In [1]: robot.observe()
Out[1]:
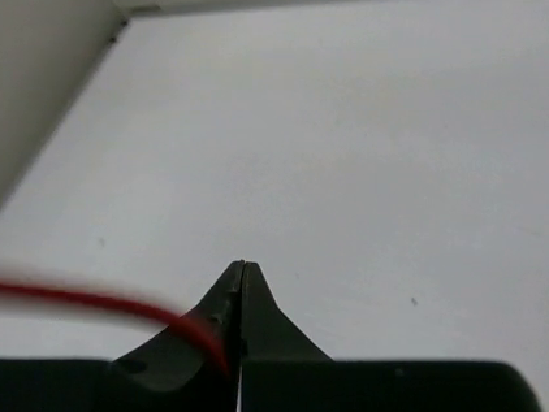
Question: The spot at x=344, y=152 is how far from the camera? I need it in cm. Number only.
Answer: 37.9

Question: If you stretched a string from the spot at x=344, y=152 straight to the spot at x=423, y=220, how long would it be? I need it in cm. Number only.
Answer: 8.5

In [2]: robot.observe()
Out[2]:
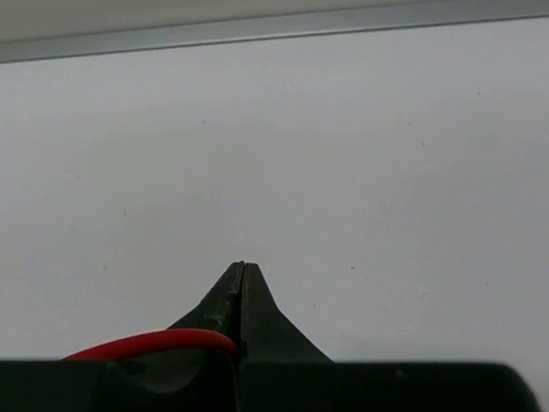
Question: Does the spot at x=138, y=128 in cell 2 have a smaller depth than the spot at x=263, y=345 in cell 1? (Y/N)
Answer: N

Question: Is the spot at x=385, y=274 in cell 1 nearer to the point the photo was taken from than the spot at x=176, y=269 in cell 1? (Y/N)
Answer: Y

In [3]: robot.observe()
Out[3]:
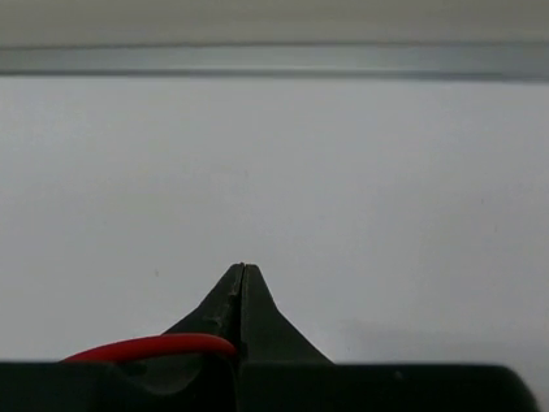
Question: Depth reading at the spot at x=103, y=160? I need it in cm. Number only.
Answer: 34.8

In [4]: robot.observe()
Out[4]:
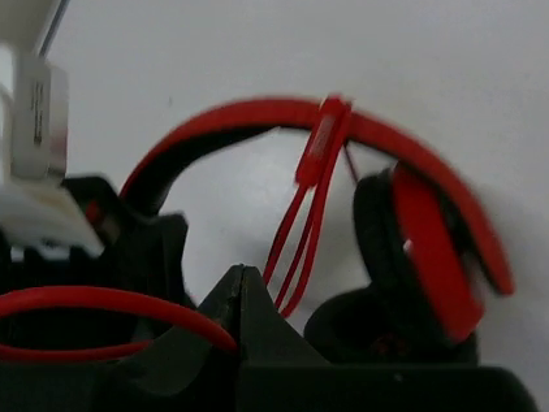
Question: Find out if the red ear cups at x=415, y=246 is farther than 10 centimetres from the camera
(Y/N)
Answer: Y

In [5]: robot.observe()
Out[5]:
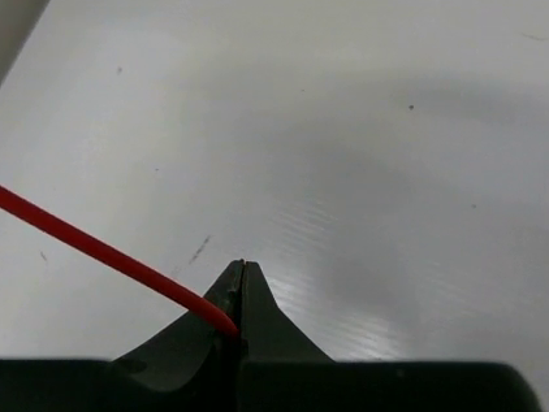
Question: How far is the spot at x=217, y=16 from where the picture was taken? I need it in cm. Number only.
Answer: 41.5

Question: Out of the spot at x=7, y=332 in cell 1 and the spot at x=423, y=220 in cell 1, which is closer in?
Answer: spot at x=423, y=220 in cell 1

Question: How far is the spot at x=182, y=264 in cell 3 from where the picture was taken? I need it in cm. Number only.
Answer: 30.4

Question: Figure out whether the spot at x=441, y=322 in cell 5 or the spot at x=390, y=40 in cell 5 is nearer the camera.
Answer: spot at x=441, y=322 in cell 5

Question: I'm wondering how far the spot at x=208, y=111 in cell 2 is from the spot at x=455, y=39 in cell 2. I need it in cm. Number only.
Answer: 16.9

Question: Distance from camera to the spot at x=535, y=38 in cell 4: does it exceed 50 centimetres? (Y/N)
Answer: N

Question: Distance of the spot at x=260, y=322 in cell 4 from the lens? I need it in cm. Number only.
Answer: 9.9

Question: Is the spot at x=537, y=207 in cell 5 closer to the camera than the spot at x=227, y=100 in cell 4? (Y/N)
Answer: Y

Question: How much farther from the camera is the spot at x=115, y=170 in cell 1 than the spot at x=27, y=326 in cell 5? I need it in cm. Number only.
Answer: 9.0

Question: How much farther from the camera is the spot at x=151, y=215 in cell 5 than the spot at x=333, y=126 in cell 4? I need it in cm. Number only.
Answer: 16.2

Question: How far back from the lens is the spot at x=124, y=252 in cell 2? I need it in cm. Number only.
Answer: 31.5

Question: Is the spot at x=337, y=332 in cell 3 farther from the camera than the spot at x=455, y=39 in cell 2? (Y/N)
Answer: N

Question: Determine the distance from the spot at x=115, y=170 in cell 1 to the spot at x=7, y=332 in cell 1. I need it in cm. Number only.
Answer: 16.5

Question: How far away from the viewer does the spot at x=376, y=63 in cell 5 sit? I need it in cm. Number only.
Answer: 33.6

